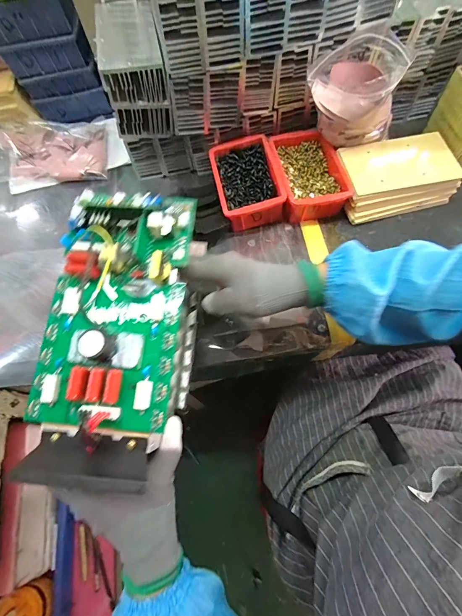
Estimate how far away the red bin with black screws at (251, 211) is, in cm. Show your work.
Endpoints: (237, 138), (260, 226)
Physical size ≈ 15.0 cm
Apparent size = √((260 − 237)² + (226 − 138)²) = 91 px
Focal length ≈ 310 px
Depth = focal length × physical size / apparent size = 310 × 15.0 / 91 = 51.1 cm
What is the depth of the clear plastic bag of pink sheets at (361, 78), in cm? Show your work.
Endpoints: (364, 29), (364, 144)
Physical size ≈ 17.0 cm
Apparent size = 144 − 29 = 115 px
Depth = focal length × physical size / apparent size = 310 × 17.0 / 115 = 45.8 cm
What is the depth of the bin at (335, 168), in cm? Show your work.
Endpoints: (300, 131), (324, 218)
Physical size ≈ 14.8 cm
Apparent size = √((324 − 300)² + (218 − 131)²) = 90 px
Depth = focal length × physical size / apparent size = 310 × 14.8 / 90 = 51.0 cm
